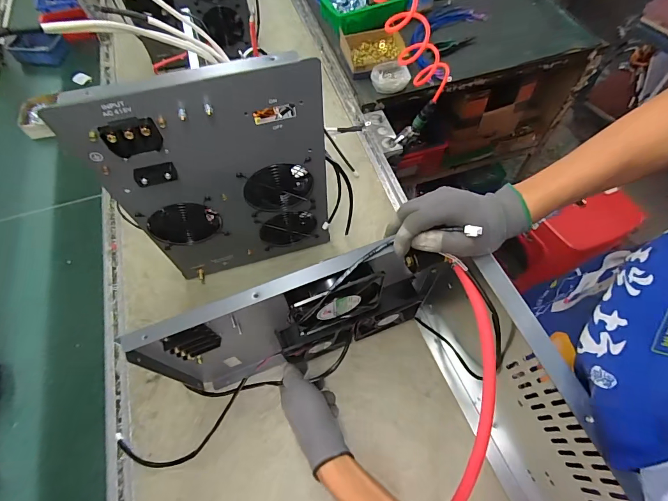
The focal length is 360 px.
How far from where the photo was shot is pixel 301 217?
0.669 metres

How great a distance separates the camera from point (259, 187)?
56.3 centimetres

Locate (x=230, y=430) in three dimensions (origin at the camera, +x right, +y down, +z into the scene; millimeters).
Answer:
(-175, 304, 603)

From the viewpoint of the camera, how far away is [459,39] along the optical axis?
1082 mm

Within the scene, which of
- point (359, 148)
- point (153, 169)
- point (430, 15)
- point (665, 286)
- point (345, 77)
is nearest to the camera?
point (665, 286)

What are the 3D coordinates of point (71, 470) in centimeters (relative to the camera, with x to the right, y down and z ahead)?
(-44.5, 37.1, 60.4)

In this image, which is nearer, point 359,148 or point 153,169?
point 153,169

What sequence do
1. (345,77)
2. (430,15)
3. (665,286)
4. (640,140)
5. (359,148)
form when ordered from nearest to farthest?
(665,286), (640,140), (359,148), (345,77), (430,15)

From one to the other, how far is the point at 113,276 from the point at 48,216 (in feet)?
0.846

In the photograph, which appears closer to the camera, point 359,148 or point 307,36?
point 359,148

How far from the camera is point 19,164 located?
0.932 metres

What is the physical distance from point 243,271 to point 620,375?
2.057 ft

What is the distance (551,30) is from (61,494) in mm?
1652

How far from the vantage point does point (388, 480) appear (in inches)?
22.45

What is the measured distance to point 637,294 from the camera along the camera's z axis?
12.66 inches

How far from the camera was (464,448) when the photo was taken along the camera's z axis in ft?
1.948

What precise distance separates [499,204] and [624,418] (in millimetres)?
231

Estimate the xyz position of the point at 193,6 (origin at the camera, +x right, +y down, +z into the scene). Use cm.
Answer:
(-37.1, -64.3, 94.0)

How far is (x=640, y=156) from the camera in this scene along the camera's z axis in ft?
1.127

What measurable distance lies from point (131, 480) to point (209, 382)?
185 mm

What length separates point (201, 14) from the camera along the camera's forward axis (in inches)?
37.90

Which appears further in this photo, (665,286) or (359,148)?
(359,148)

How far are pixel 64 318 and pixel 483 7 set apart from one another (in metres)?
1.483
